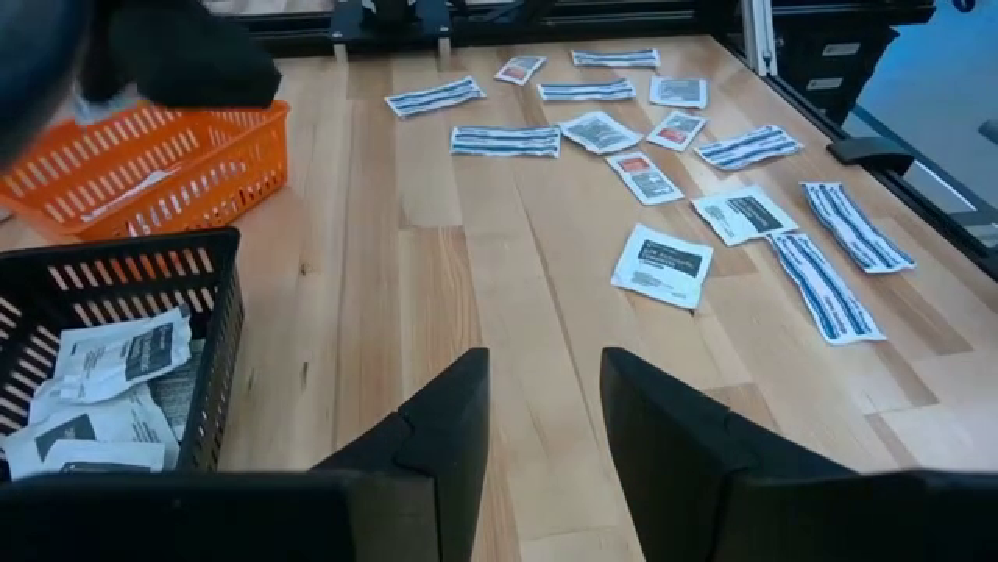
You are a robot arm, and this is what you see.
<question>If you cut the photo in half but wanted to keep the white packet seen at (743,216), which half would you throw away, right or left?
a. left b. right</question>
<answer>a</answer>
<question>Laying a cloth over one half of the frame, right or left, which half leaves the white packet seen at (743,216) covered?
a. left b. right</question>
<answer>b</answer>
